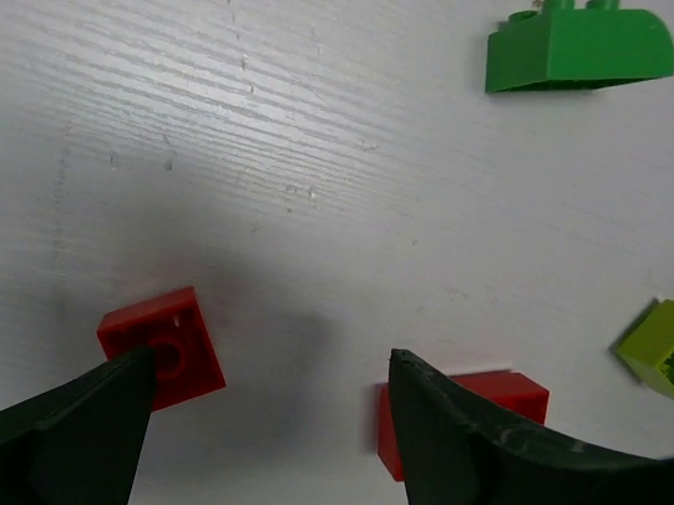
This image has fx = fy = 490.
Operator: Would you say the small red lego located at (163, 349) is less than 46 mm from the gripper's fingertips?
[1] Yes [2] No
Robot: [1] Yes
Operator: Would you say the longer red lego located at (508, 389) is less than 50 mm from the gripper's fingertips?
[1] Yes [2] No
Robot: [2] No
